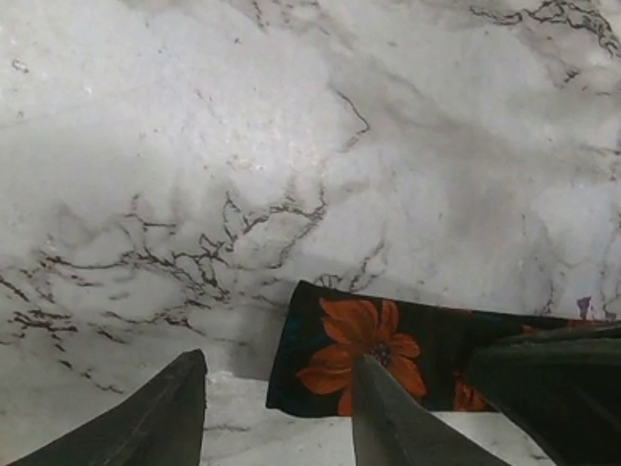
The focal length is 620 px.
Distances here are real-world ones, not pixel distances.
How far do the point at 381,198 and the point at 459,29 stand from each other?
0.187 feet

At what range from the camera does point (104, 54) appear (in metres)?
0.152

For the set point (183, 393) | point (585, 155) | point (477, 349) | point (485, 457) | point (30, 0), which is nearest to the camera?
point (485, 457)

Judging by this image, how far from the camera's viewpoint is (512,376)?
18.9cm

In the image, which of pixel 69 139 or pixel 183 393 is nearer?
pixel 183 393

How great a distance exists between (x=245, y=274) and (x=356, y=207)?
0.130 feet

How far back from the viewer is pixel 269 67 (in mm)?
171

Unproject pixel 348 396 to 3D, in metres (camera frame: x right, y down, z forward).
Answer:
(0.011, 0.048, 0.179)

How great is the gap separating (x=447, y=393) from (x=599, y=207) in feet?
0.309

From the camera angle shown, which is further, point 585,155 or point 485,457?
point 585,155

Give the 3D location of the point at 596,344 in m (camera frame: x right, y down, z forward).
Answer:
(0.081, 0.032, 0.174)

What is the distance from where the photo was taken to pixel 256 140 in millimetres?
172

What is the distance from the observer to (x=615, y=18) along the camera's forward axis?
225 millimetres

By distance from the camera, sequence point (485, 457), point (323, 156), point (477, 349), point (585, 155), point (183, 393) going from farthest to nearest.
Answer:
point (585, 155)
point (477, 349)
point (323, 156)
point (183, 393)
point (485, 457)

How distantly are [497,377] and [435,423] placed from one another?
10.4 cm

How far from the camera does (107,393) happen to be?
0.529ft

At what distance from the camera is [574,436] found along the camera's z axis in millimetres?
178

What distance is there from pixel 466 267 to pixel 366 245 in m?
0.041

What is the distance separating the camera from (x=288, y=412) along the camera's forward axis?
0.571 ft

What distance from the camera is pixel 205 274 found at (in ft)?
0.557

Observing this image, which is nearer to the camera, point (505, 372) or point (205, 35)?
point (205, 35)

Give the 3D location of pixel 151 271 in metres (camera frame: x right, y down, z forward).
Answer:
(-0.042, 0.010, 0.163)

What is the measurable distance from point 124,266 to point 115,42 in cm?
5.5
